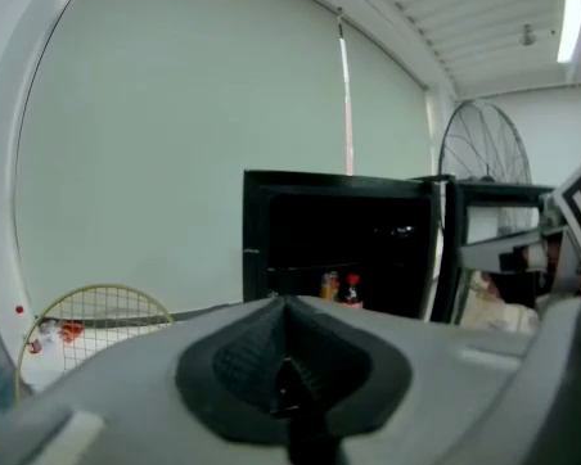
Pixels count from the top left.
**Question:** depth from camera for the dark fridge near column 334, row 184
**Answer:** ~0.278m

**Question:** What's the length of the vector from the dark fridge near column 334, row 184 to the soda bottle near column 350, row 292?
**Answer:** ~0.299m

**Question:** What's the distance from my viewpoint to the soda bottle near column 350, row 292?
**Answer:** ~0.467m

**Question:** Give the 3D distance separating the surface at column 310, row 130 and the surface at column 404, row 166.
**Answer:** ~1.143m

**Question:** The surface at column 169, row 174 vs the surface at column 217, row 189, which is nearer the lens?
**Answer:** The surface at column 169, row 174

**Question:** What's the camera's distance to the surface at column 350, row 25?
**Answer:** ~1.030m

